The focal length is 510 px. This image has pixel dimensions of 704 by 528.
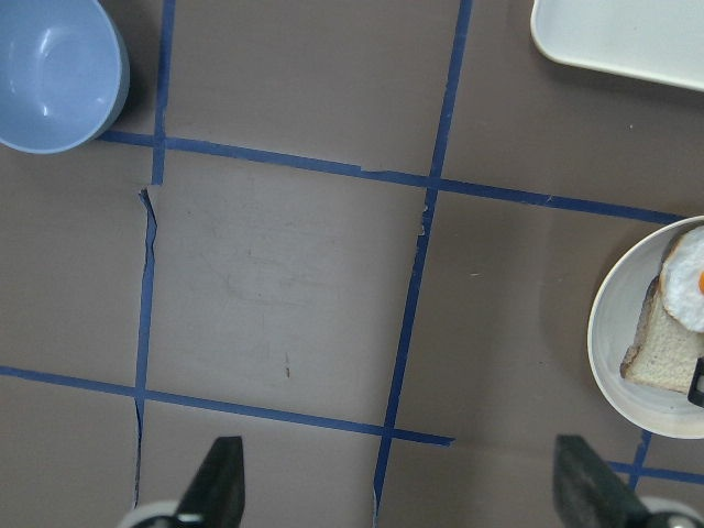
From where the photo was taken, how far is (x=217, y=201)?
0.455 metres

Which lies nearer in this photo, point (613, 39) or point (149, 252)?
point (613, 39)

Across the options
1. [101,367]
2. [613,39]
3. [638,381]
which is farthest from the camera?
[101,367]

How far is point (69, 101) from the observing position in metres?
0.436

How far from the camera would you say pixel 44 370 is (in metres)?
0.493

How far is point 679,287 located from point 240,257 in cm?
37.9

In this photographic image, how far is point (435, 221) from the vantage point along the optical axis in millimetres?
451

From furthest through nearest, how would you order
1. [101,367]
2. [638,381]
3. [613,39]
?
[101,367]
[638,381]
[613,39]

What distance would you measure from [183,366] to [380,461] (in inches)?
8.31

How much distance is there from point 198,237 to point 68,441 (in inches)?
9.87

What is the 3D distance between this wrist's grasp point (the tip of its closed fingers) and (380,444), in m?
0.354

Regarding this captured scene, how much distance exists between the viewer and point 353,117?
43.7cm

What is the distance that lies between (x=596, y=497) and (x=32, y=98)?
0.498 meters

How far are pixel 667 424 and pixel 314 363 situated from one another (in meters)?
0.328

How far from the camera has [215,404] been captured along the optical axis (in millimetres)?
493

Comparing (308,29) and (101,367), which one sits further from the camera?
(101,367)

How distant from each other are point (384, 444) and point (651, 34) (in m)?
0.428

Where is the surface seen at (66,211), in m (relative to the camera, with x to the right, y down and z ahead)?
(-0.261, -0.049, 0.462)

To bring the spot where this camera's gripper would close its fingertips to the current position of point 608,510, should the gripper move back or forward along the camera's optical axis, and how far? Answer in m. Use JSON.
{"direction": "back", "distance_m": 0.047}

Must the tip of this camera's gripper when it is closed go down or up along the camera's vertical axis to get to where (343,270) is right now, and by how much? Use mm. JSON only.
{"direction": "up", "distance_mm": 54}

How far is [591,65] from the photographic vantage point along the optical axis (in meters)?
0.413

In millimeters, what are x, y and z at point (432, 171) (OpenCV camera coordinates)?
(68, -83, 443)

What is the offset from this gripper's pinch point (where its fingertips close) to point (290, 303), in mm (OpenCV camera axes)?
(-71, -23, 310)

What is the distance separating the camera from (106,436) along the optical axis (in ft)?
1.652

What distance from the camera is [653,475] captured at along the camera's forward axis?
49.0 centimetres

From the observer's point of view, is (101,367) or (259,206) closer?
(259,206)

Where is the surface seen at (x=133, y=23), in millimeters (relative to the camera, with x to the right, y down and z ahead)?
(-186, -204, 429)
